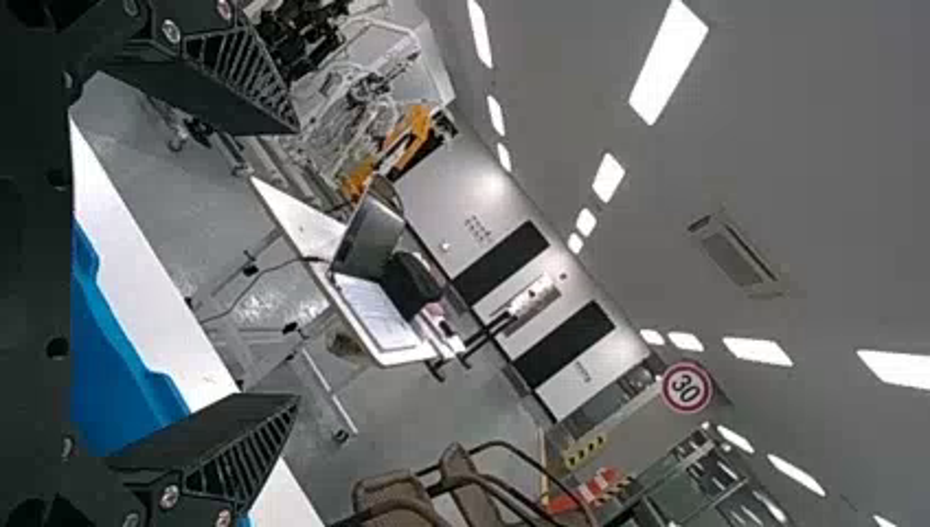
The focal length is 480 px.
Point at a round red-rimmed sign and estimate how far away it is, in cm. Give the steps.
Position in the image: (685, 387)
Endpoints: (688, 361), (688, 411)
Size in pixels = 411 - 361 = 50 px
Real size: about 47.4 cm
Distance from the camera = focal length * real size / size in pixels = 480 * 47.4 / 50 = 455.0 cm
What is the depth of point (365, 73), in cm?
475.5
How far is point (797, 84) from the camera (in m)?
2.320
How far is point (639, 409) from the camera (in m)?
7.466
